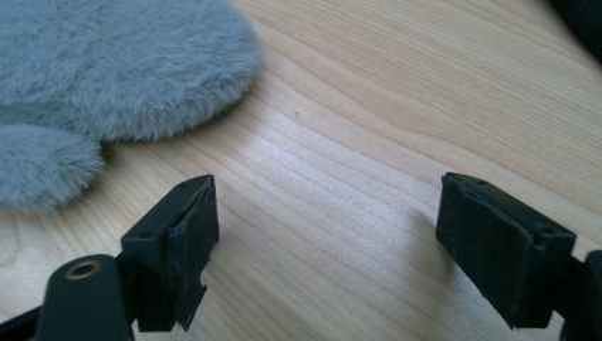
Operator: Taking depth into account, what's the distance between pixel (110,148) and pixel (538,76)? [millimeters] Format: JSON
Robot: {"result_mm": 189}
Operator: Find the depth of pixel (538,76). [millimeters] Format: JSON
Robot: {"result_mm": 141}
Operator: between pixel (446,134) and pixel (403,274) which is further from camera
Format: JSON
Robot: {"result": "pixel (446,134)"}
